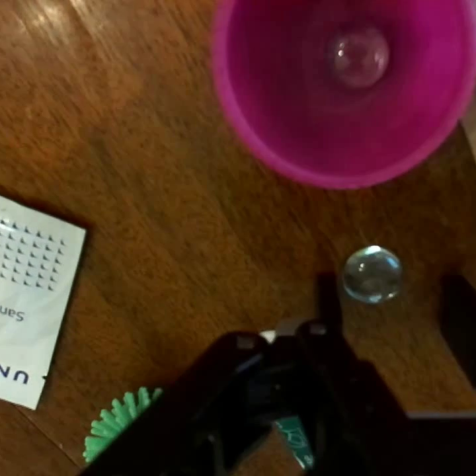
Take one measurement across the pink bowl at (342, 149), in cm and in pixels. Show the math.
Actual size ≈ 5.7 cm
Edges: (218, 94), (471, 94)
Apparent size = 471 − 218 = 253 px
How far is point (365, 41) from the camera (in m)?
0.133
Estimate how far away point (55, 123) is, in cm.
14.6
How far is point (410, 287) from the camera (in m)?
0.167
